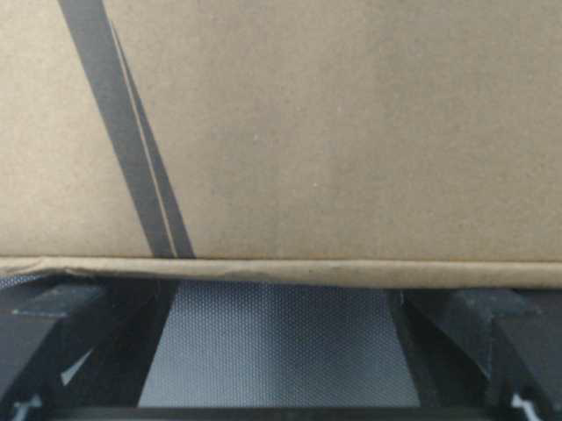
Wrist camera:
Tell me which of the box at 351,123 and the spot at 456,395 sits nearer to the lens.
the box at 351,123

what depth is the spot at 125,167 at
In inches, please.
4.0 inches

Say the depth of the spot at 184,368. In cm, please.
19.3 centimeters

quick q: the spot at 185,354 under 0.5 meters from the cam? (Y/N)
Y

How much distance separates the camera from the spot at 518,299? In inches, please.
3.9 inches

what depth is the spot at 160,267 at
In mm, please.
108 millimeters

